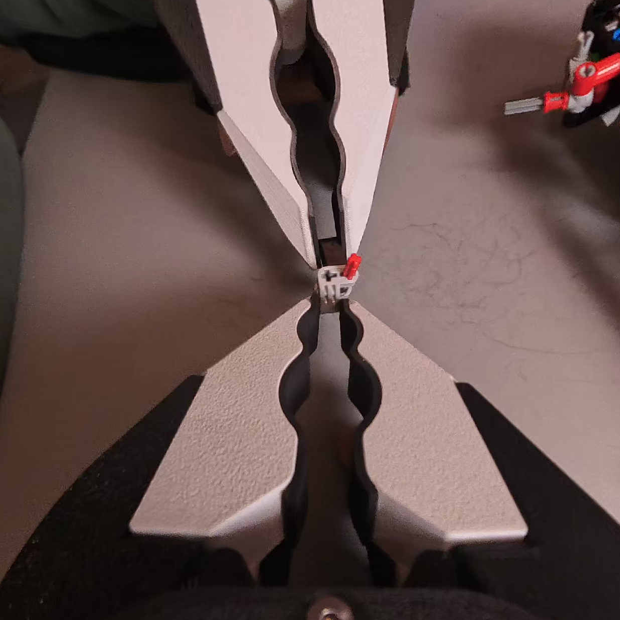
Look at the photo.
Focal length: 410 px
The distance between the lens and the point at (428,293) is 0.173 metres.
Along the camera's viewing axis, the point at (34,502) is 0.163 metres out.
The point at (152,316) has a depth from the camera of 0.195 metres.
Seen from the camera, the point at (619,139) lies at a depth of 0.190 metres.
